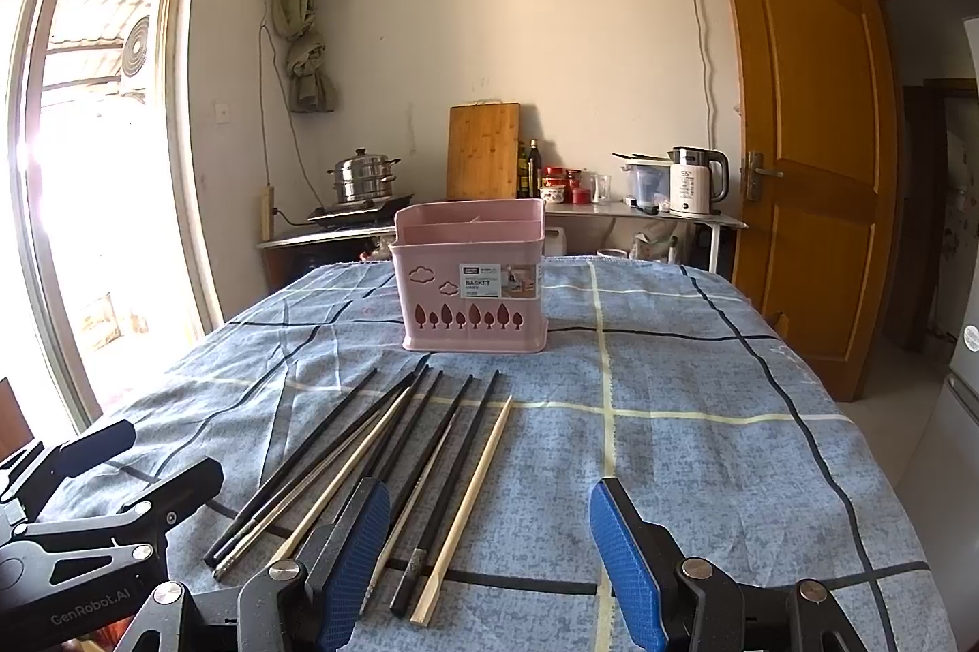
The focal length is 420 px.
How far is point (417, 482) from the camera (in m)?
0.256
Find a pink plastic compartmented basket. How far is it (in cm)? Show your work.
Location: (468, 261)
Opposite edges: (397, 279), (541, 275)
Span in pixels = √((541 − 397)² + (279 − 275)²) = 144 px
Actual span ≈ 14.0 cm
Distance = focal length × actual span / span in pixels = 420 × 14.0 / 144 = 40.8 cm
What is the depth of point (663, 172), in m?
1.306
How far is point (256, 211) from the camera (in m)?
1.448
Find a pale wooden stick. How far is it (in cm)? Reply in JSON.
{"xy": [430, 593], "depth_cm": 18.2}
